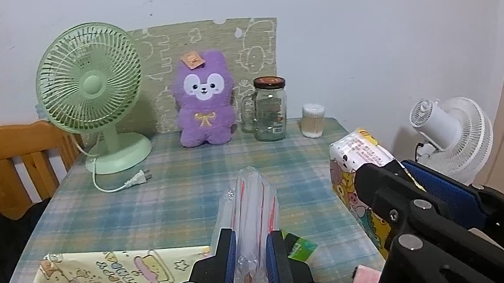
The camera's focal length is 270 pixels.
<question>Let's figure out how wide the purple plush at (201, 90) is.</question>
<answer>Best guess: 12.6 centimetres.</answer>
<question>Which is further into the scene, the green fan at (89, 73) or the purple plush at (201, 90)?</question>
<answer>Looks like the purple plush.</answer>
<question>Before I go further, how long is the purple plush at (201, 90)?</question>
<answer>That's around 17.9 centimetres.</answer>
